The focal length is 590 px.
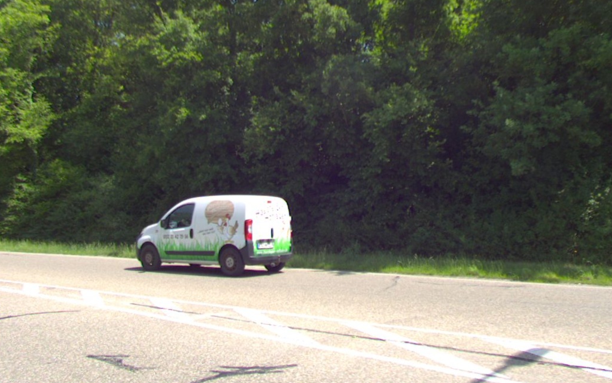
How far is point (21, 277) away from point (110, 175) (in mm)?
18811

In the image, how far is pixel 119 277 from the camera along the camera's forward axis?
41.0 feet

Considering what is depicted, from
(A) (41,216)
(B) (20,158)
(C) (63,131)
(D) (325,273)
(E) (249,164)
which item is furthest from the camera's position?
(C) (63,131)

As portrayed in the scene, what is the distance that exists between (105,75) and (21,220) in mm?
10898

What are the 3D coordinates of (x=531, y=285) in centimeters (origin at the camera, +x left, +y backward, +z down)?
(-416, -1101, 167)

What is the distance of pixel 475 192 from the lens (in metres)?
17.4

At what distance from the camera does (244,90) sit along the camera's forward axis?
2398 cm

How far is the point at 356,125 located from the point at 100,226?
12.3 m

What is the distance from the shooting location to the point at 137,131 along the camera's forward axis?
28608mm

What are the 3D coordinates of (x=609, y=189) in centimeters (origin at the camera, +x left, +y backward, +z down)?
(-749, -1477, -4)

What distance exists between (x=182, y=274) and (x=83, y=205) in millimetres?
15097

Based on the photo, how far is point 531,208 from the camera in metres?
16.7

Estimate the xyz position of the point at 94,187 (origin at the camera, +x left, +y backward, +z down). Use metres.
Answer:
(9.38, -26.14, -0.18)

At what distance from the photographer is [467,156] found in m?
19.6

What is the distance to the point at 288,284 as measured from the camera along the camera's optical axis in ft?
36.6

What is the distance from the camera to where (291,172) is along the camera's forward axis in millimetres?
19499

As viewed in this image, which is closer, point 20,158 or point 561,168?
point 561,168

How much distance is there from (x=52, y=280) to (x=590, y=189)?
504 inches

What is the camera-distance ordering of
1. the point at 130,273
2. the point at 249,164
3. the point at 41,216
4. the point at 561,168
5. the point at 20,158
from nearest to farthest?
the point at 130,273 → the point at 561,168 → the point at 249,164 → the point at 41,216 → the point at 20,158

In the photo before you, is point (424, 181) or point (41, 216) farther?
point (41, 216)

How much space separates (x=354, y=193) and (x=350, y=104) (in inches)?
116

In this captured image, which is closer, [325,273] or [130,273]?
[325,273]

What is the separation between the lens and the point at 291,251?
11537mm
